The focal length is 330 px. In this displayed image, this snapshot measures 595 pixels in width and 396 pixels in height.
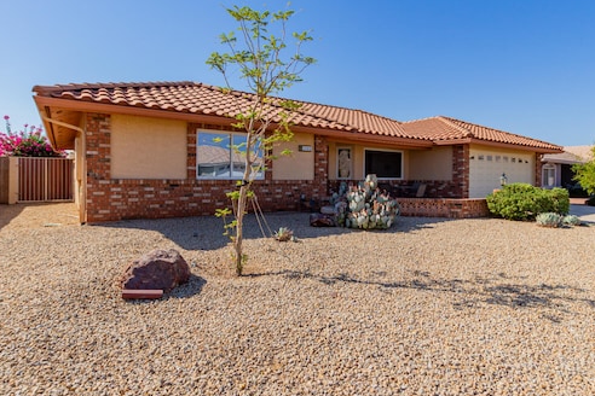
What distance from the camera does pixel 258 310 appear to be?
3800mm

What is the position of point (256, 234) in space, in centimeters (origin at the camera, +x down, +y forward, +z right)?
(85, 787, -93)

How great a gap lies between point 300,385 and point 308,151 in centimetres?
959

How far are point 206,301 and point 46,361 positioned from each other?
1.52 m

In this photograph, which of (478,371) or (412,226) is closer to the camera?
(478,371)

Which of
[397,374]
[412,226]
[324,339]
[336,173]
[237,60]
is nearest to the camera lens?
[397,374]

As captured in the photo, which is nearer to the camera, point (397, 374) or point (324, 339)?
point (397, 374)

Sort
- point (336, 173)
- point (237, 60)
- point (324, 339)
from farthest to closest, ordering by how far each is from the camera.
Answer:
point (336, 173) → point (237, 60) → point (324, 339)

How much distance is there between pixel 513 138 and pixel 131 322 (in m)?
19.9

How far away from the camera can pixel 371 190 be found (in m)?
9.54

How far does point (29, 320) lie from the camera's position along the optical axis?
359 centimetres

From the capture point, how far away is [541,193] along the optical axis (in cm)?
1024

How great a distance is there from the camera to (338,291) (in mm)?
4410

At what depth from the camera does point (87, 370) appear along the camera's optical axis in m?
2.77

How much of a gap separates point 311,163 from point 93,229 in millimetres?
6744

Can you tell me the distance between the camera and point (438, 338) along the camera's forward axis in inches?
125

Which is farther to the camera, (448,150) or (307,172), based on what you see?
(448,150)

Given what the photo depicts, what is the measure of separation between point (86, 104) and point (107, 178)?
6.20ft

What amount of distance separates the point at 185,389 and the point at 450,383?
1.99 m

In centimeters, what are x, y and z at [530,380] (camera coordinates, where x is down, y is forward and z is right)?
(144, 254, 184)

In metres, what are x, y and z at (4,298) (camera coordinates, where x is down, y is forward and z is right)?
(1.16, 4.14, -3.41)

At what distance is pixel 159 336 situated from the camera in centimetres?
329

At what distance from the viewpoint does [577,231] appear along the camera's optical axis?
8817 millimetres
